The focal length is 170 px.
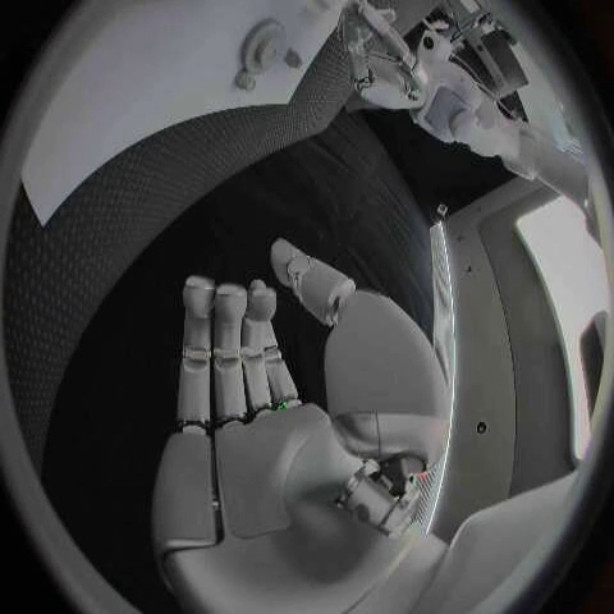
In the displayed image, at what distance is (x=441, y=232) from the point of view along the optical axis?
2.011 meters

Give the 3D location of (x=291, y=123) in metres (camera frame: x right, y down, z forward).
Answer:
(-0.026, -0.359, 0.331)

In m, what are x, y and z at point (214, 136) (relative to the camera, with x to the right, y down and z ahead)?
(-0.122, -0.191, 0.177)

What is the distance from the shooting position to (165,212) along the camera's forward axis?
19.3 cm

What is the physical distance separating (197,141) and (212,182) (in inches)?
4.20

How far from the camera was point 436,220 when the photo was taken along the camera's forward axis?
6.980ft

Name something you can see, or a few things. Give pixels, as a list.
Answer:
- board (128, 101)

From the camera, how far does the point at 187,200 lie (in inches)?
8.89

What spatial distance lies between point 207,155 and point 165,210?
0.296 ft

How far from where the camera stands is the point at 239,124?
0.664ft

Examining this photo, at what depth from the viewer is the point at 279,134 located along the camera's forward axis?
336 mm

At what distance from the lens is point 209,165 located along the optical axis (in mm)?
216

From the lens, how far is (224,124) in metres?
0.176

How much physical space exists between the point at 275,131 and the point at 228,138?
0.504 ft
